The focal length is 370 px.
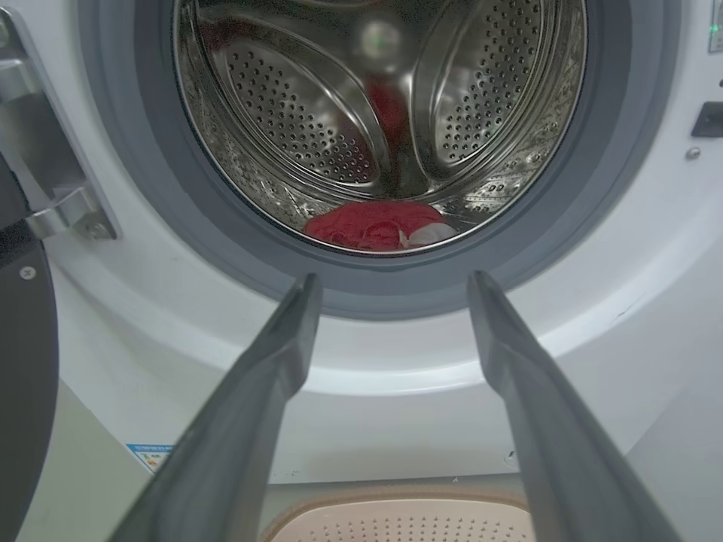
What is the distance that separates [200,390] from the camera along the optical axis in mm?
359

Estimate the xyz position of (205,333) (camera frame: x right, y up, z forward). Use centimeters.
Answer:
(-13.4, -5.4, 33.8)

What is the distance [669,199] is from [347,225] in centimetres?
27.6

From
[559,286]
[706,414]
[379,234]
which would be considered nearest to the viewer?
[559,286]

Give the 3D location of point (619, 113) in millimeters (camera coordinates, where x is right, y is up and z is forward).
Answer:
(158, 97, 206)

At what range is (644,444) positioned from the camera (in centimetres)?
50.3

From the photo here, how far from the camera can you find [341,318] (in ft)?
1.070

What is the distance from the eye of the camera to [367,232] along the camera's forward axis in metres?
0.381

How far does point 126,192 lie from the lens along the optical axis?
0.852ft

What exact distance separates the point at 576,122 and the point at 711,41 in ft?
0.280

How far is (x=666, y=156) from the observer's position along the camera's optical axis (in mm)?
219

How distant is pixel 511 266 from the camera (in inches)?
11.02

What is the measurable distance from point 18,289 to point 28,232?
0.033 meters

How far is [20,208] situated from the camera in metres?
0.220

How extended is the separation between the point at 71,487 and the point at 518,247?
26.15 inches

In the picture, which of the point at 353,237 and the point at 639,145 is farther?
the point at 353,237

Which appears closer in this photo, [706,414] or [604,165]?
[604,165]
